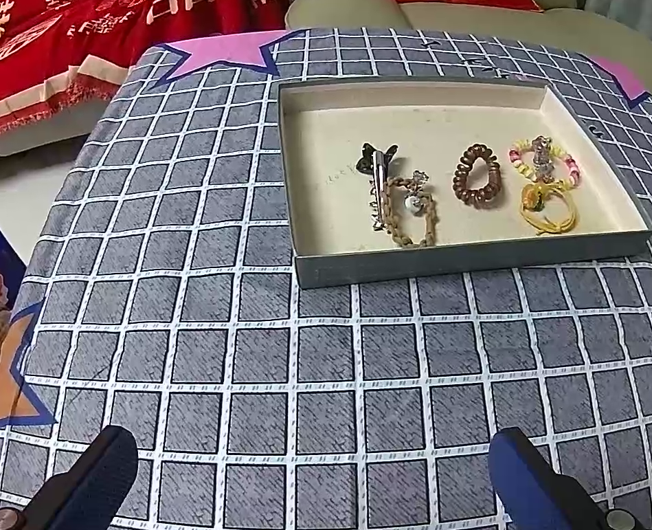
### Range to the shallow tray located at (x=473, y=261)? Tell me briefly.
Depth: 27.6 cm.

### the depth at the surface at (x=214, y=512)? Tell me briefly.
Maybe 19.8 cm.

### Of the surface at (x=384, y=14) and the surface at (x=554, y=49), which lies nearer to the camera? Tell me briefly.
The nearer one is the surface at (x=554, y=49).

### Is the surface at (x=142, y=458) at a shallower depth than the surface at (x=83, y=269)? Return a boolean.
true

